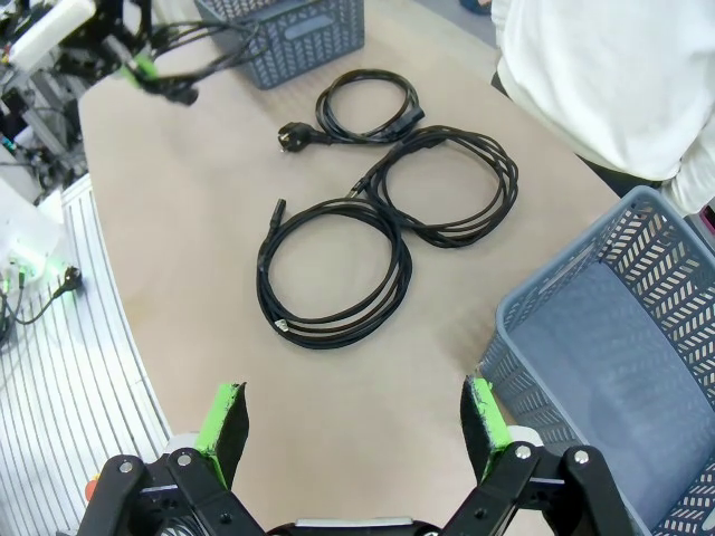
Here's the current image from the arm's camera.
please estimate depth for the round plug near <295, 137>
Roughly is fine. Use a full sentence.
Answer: The distance from the camera to the round plug near <295, 137> is 19 inches.
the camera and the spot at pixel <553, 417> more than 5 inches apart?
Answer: Yes
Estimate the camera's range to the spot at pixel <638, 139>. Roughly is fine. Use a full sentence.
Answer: The spot at pixel <638, 139> sits 16 inches from the camera.
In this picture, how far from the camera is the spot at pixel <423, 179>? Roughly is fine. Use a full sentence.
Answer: Measured from the camera, the spot at pixel <423, 179> is 19 inches away.
